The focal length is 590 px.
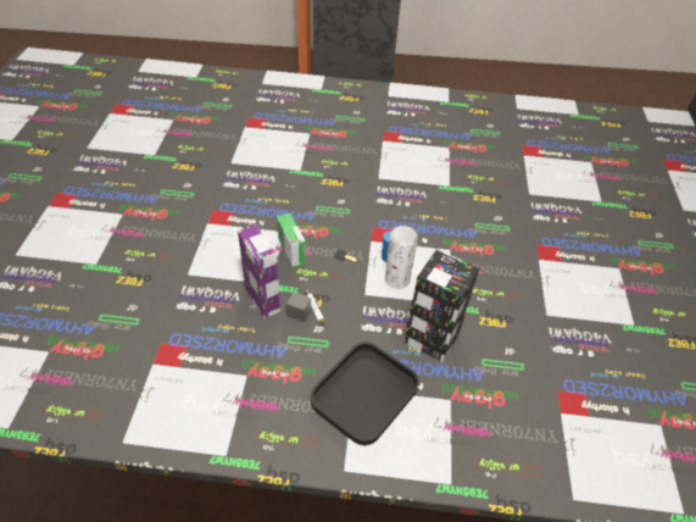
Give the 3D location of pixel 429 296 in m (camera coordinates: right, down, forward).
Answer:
(0.137, 0.060, 0.992)

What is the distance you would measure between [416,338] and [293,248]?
0.304 m

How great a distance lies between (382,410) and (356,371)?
0.087 m

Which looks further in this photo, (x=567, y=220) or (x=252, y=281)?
(x=567, y=220)

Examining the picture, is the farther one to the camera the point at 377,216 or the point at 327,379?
the point at 377,216

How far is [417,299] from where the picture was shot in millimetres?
1013

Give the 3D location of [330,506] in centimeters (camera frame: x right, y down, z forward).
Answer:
(-4.9, 71.2, 173.3)

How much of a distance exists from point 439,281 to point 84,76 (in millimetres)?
1270

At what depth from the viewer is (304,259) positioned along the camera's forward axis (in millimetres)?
1225

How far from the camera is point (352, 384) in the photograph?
3.451 ft

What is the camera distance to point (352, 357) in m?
1.089

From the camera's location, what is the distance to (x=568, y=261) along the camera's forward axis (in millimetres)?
1276

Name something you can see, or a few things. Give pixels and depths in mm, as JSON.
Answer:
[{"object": "box", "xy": [439, 304], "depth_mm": 990}, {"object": "tray", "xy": [365, 393], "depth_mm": 1042}, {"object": "block", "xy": [299, 306], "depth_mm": 1113}]

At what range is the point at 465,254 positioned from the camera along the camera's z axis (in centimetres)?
127.8

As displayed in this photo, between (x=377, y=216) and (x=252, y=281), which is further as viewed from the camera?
(x=377, y=216)

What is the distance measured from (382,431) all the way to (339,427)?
2.78 inches

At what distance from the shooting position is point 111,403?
1.013m

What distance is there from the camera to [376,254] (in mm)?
1267
